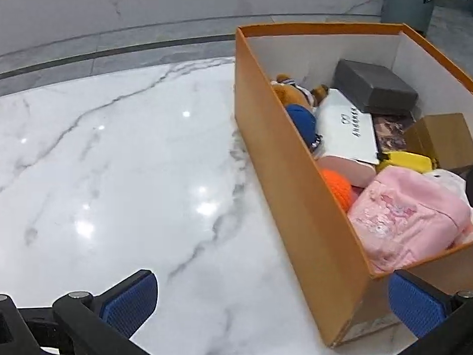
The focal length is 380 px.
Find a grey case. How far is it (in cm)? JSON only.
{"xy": [373, 84], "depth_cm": 38.0}
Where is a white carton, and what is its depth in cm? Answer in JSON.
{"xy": [348, 128], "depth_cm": 36.0}
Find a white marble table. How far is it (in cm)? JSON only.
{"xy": [47, 170], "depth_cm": 35.6}
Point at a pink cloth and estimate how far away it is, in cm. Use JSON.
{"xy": [408, 220], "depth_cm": 24.9}
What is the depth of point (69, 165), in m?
0.36
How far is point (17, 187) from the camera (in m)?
0.34
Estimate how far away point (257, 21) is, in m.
1.56
